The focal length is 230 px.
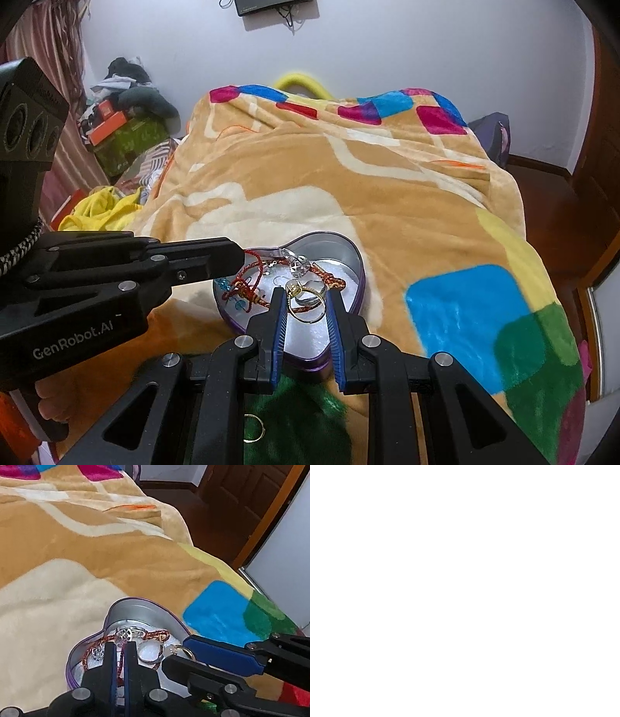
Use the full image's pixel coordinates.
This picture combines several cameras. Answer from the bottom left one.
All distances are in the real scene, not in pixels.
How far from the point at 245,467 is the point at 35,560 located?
188.7 cm

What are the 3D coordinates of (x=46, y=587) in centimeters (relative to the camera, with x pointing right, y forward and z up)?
(-9.9, 19.5, 0.3)

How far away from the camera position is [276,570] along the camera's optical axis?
109.3 cm

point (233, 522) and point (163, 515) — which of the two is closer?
point (163, 515)

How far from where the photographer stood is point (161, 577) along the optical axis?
254 mm

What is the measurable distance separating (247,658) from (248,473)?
6.183ft

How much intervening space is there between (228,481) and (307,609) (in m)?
1.271

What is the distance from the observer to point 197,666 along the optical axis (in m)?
0.126

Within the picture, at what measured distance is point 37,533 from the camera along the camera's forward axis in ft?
0.702

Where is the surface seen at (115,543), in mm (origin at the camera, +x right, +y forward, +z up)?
(-45, 266, 55)

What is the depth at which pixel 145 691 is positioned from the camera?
86mm

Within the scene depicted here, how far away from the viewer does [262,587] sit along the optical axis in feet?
3.931

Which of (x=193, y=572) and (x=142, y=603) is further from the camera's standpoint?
(x=193, y=572)

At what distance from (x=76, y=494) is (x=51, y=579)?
34.9 cm

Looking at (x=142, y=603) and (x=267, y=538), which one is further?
(x=267, y=538)

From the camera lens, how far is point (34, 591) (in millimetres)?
187

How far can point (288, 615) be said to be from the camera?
1081 millimetres
